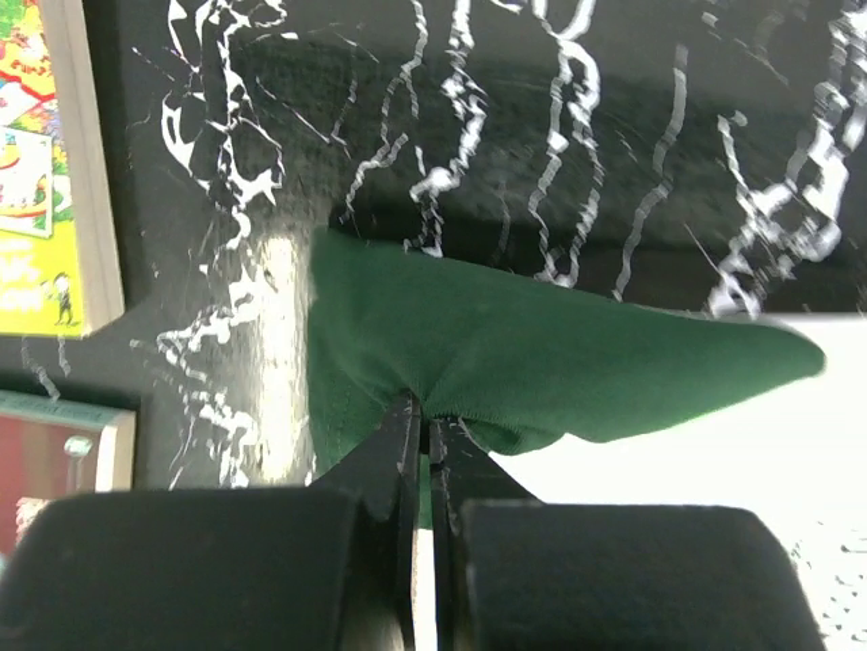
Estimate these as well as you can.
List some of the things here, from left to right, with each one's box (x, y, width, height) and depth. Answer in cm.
yellow book: [0, 0, 123, 338], 21.4 cm
red book: [0, 391, 134, 181], 24.5 cm

